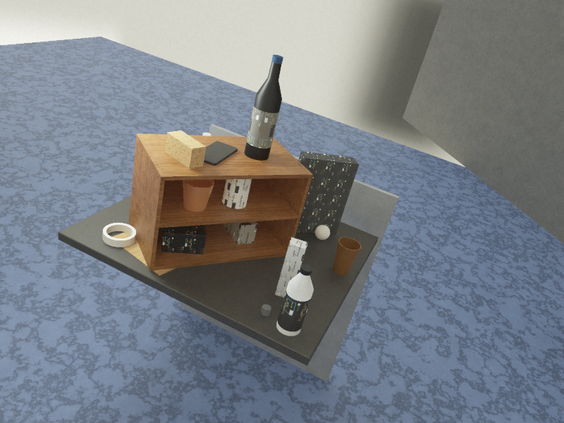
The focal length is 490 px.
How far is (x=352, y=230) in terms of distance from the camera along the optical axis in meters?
1.850

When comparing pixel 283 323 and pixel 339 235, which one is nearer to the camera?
pixel 283 323

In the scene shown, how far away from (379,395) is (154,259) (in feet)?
4.852

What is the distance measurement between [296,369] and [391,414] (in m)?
0.482

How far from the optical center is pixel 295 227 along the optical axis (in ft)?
5.076

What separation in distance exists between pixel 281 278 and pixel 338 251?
252mm

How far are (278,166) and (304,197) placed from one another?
4.92 inches

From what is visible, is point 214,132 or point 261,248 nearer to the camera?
point 261,248

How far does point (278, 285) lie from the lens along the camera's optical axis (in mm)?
1396

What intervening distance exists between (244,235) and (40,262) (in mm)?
1574

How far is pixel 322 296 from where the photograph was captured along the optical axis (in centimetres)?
145.8

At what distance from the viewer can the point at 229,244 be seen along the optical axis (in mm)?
1562

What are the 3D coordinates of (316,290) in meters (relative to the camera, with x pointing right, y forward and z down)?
(0.105, 1.476, 0.239)

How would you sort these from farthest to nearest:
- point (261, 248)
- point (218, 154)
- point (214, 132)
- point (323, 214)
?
point (214, 132) > point (323, 214) > point (261, 248) > point (218, 154)

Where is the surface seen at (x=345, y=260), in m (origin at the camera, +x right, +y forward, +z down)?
(0.199, 1.542, 0.154)

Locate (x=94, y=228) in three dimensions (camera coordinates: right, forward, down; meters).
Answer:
(-0.572, 1.491, 0.053)

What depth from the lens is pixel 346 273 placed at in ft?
5.187

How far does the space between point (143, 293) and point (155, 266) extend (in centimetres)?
128.1

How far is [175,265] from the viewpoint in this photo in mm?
1409

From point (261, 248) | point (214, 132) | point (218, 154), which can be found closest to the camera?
point (218, 154)

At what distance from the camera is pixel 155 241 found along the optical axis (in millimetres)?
1331

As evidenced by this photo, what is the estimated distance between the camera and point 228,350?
7.764 ft
